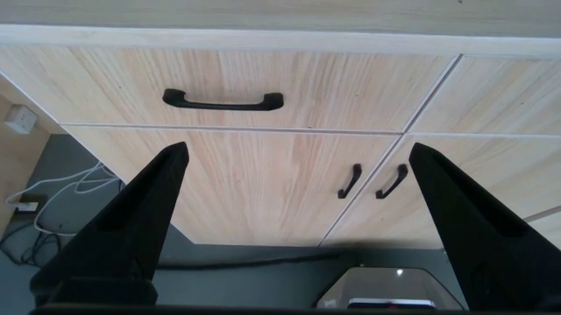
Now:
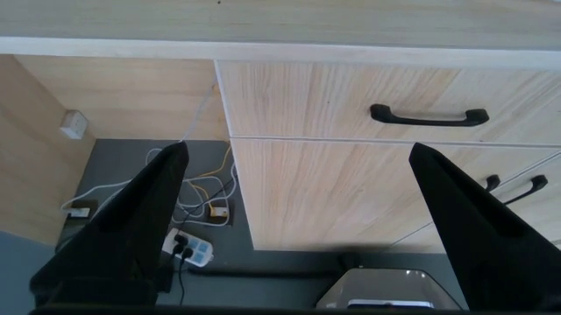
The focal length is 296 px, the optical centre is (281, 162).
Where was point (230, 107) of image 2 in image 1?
[29, 92]
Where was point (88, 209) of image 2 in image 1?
[36, 203]
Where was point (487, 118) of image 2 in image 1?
[282, 102]
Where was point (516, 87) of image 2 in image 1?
[290, 70]
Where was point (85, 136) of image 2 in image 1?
[35, 131]
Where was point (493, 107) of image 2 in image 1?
[287, 91]
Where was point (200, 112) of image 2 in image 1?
hidden
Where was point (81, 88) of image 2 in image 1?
hidden
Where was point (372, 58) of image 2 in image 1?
[117, 39]
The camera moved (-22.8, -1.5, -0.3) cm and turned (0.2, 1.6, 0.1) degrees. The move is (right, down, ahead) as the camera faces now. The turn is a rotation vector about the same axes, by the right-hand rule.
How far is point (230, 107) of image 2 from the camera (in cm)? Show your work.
In image 1: (29, 92)
Lens distortion: small
With the camera's turn undone = (29, 92) rotated by (-0.2, -1.6, -0.1) degrees = (14, 92)
Parallax in x = 14 - 230 = -216 px
Pixels from centre = 14 - 281 = -267 px
Depth = (focal length * move right - pixels from centre * move ahead) / parallax = (296 * (-22.8) - (-267) * (-0.3)) / (-216) = (-6748.8 - 80.1) / (-216) = -6828.9 / (-216) = 31.6 cm
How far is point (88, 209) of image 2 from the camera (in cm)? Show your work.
In image 1: (36, 203)
Lens distortion: small
With the camera's turn undone = (36, 203) rotated by (-0.2, -1.6, -0.1) degrees = (22, 205)
Parallax in x = 22 - 88 = -66 px
Pixels from centre = 22 - 281 = -259 px
Depth = (focal length * move right - pixels from centre * move ahead) / parallax = (296 * (-22.8) - (-259) * (-0.3)) / (-66) = (-6748.8 - 77.7) / (-66) = -6826.5 / (-66) = 103.4 cm
